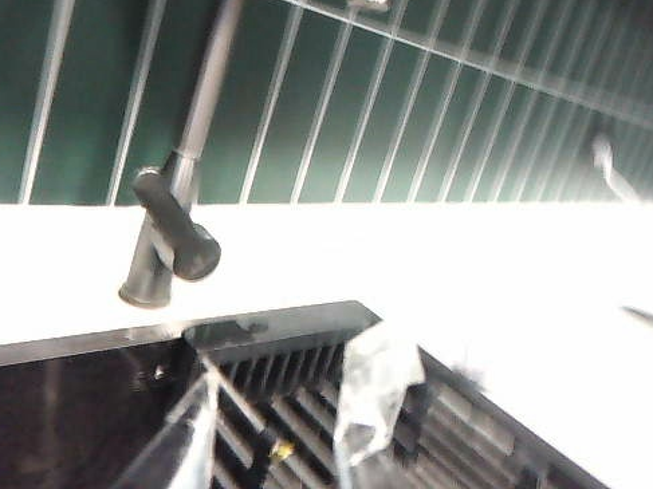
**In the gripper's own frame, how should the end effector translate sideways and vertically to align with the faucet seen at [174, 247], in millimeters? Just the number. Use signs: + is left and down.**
(115, 198)

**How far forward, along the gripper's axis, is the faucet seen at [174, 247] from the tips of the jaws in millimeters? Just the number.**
312

